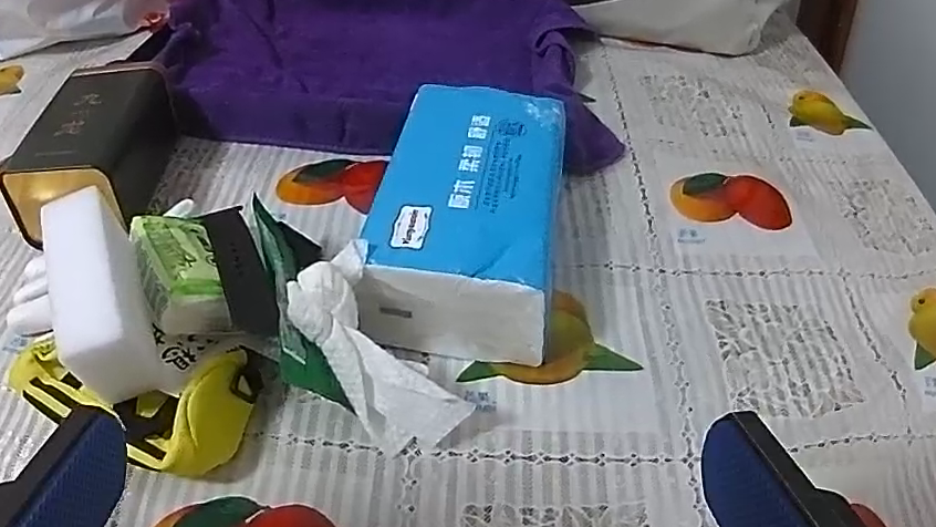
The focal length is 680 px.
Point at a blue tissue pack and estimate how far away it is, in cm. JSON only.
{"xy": [458, 230], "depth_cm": 30.5}
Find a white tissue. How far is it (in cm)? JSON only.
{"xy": [397, 405], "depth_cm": 27.4}
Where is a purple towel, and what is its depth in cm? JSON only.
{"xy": [268, 61], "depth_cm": 53.5}
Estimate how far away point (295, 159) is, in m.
0.446
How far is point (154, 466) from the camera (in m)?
0.250
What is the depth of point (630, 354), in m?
0.319
